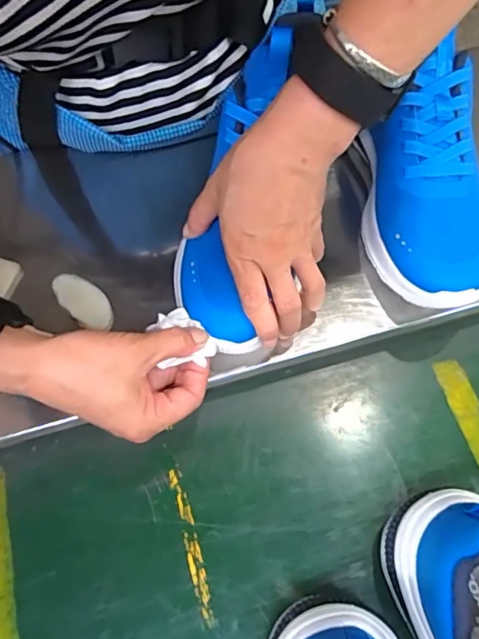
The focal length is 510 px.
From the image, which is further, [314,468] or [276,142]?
[314,468]

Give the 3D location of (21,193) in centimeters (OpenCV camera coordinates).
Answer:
(-21.5, -12.4, 50.3)

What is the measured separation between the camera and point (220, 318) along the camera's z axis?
34.4 centimetres

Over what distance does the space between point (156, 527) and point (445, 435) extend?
216mm

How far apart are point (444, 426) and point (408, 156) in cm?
19.6

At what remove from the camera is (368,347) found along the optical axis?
1.328ft

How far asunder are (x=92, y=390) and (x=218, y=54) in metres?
0.256

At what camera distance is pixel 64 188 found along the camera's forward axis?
0.489 meters

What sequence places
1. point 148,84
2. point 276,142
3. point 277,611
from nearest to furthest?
point 276,142
point 277,611
point 148,84

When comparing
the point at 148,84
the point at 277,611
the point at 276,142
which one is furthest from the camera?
the point at 148,84

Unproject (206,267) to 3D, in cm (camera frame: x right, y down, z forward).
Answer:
(-2.3, -3.6, 35.7)

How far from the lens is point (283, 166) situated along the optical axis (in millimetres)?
301

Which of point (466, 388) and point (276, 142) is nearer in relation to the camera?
point (276, 142)

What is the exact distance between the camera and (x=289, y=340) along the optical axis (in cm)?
37.7

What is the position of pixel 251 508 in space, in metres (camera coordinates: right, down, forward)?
(0.009, 0.131, 0.354)

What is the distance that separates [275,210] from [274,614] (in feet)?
0.842

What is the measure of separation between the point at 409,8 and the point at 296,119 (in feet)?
0.243

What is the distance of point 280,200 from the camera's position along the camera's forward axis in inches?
12.26

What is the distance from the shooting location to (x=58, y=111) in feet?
1.201

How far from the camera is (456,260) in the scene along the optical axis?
35.5 cm

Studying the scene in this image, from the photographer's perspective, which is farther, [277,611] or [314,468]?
[314,468]

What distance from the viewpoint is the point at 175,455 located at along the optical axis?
1.225ft

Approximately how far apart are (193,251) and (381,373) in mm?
170
